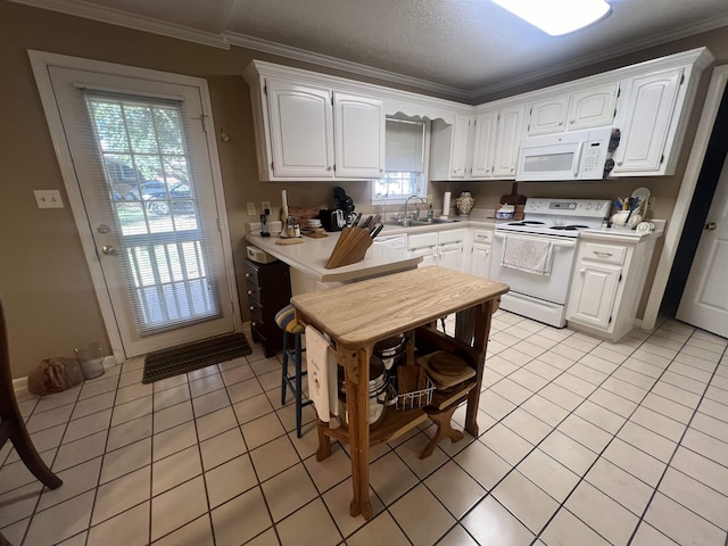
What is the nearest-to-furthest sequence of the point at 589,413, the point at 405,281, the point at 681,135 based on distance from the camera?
the point at 405,281 → the point at 589,413 → the point at 681,135

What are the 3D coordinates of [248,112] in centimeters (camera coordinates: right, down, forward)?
(-98, -137, 245)

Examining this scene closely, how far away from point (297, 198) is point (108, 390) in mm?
2093

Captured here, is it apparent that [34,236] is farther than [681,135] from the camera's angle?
No

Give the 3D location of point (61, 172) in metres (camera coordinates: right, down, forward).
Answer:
(-2.01, -0.67, 1.91)

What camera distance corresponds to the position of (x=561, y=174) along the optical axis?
280 cm

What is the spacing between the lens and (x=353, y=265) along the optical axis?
1.59 m

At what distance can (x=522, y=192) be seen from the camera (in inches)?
136

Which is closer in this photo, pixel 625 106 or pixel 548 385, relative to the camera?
pixel 548 385

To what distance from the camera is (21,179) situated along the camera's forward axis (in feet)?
5.98

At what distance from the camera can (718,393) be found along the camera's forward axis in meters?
1.93

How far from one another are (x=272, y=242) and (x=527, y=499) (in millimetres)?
2135

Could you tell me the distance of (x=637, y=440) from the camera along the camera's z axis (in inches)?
62.1

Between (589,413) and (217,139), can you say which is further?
(217,139)

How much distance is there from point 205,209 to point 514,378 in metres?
2.79

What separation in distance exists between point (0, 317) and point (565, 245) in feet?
11.6

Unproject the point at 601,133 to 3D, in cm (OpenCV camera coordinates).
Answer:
(208, -122, 252)

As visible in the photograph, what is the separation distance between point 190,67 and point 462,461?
10.5 feet

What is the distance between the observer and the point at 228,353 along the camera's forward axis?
8.00ft

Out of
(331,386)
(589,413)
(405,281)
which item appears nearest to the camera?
(331,386)

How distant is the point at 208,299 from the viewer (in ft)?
8.57

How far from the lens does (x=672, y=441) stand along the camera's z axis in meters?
1.57

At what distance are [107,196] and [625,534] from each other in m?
3.44
